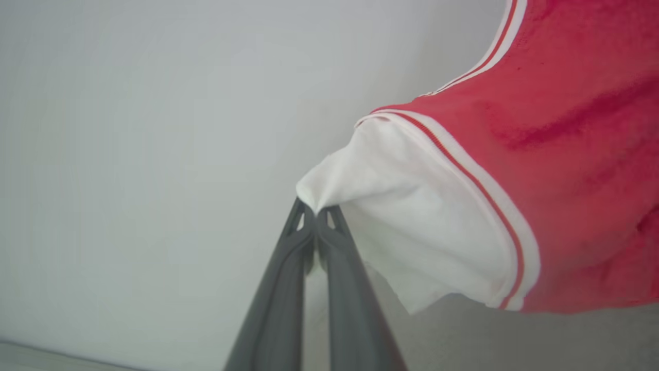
Question: Range to the point at (152, 175)?
[A] 132.4 cm
[B] 262.4 cm
[C] 33.7 cm
[D] 66.8 cm
Answer: C

Question: What's the camera's distance to the point at (189, 166)?
[A] 76.6 cm
[B] 34.8 cm
Answer: B

Question: Please report the distance between the lens and the point at (102, 218).
[A] 34.1 cm
[B] 21.5 cm
Answer: A

Question: How distant is the point at (152, 175) from the point at (102, 218)?
[A] 9.7 cm
[B] 4.6 cm
Answer: A

